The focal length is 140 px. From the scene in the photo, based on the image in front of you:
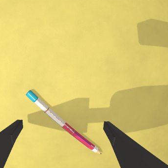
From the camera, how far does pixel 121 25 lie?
0.528 ft

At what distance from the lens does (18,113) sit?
15.7cm

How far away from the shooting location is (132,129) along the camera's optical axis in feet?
0.637

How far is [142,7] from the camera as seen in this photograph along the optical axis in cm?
16.2

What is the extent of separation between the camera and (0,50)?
5.43 inches

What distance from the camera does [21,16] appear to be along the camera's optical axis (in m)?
0.135

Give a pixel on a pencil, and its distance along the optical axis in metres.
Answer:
(61,122), 0.161 metres

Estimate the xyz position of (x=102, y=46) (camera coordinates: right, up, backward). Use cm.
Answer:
(2.3, 4.6, -16.1)

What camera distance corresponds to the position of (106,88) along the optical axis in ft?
0.566

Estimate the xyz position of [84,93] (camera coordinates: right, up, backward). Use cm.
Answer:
(0.0, -1.1, -16.8)

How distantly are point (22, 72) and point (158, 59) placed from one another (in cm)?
18.7

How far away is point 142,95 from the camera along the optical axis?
18.6 centimetres
